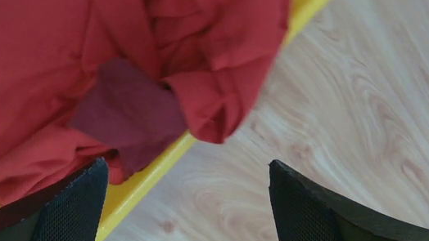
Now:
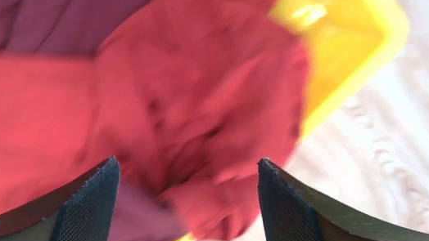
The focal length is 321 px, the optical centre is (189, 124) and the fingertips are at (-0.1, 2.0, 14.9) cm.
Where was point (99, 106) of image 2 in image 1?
[94, 2]
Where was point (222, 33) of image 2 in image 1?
out of view
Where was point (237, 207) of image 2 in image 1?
[232, 96]
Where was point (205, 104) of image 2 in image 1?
out of view
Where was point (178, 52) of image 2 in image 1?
out of view
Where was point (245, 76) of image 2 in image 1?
out of view
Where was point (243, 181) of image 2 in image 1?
[236, 69]
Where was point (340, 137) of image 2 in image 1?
[321, 61]
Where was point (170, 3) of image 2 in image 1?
out of view
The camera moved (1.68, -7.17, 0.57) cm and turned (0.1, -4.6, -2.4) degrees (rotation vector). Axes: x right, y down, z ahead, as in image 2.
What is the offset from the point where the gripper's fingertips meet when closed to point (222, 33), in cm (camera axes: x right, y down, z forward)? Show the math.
Match in image 1: out of view, so can't triangulate
Estimated depth: about 20.4 cm
Right of the camera = (x - centre x) * depth / focal length = (222 - 189) * 20.4 / 321 = 2.1 cm
Down from the camera = (y - centre y) * depth / focal length = (33 - 124) * 20.4 / 321 = -5.8 cm
Offset = (right, down, depth) - fingertips = (2.1, -5.8, 20.4) - (-0.1, 2.0, 14.9) = (2.2, -7.8, 5.5) cm
Is that point where the fingertips would close? no
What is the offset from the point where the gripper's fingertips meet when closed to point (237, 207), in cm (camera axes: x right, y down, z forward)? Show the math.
Match in image 1: (232, 96)
Lens distortion: small
With the camera's turn undone = (232, 96) rotated by (-0.1, 4.6, 2.4) degrees = (260, 99)
Parallax in y = 99 - 207 = -108 px
Pixels from centre = 99 - 124 = -25 px
Depth = (focal length * move down - pixels from centre * move ahead) / parallax = (321 * (-7.17) - (-25) * 0.57) / (-108) = (-2301.57 - (-14.25)) / (-108) = -2287.32 / (-108) = 21.2 cm
Right of the camera = (x - centre x) * depth / focal length = (237 - 189) * 21.2 / 321 = 3.2 cm
Down from the camera = (y - centre y) * depth / focal length = (207 - 124) * 21.2 / 321 = 5.5 cm
Offset = (right, down, depth) - fingertips = (3.2, 5.5, 21.2) - (-0.1, 2.0, 14.9) = (3.3, 3.5, 6.3) cm
Is that point where the fingertips would close? no
